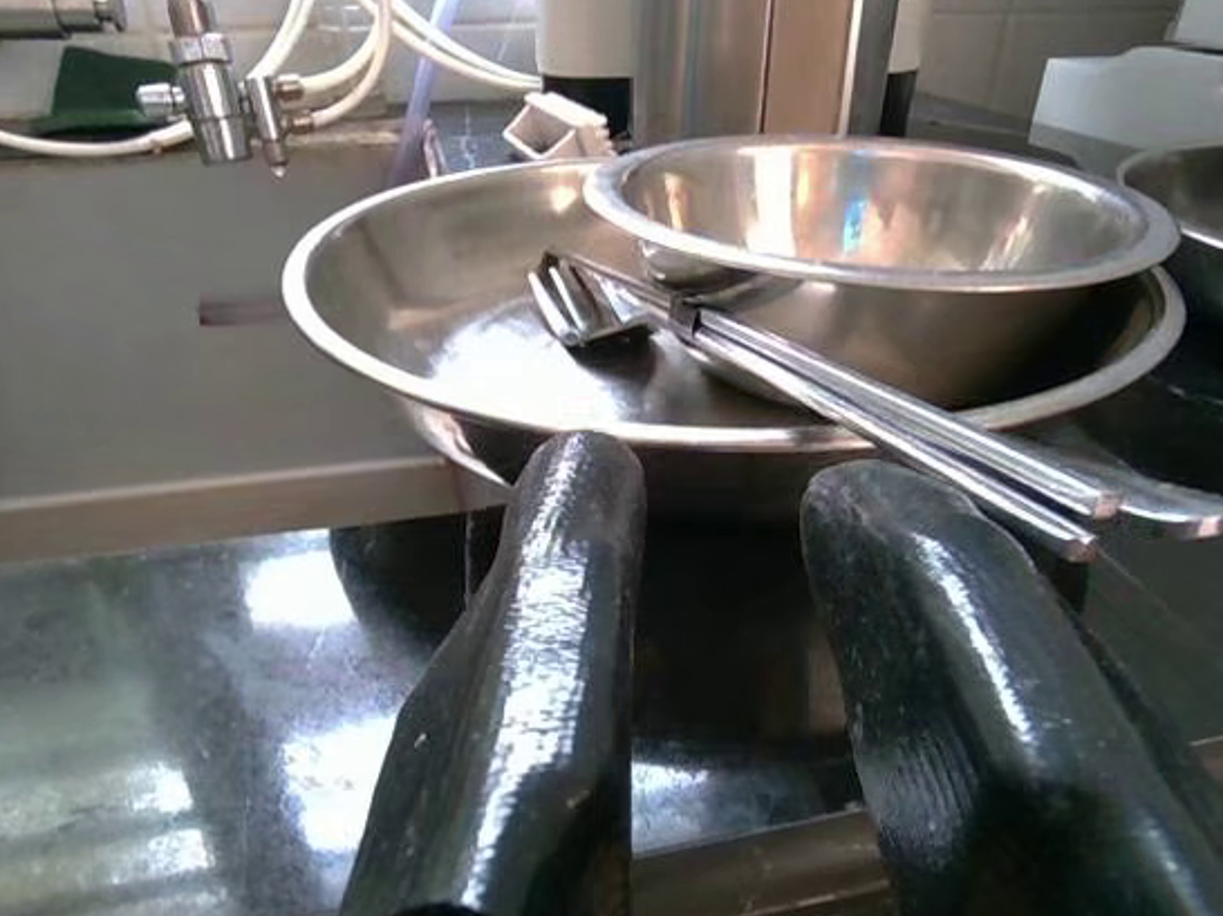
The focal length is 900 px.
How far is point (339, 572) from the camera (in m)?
0.159
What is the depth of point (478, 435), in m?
0.151
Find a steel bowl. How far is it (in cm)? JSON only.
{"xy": [800, 227], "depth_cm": 24.4}
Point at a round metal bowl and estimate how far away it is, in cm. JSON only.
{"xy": [406, 287], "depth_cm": 22.7}
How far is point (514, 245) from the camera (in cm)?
25.4
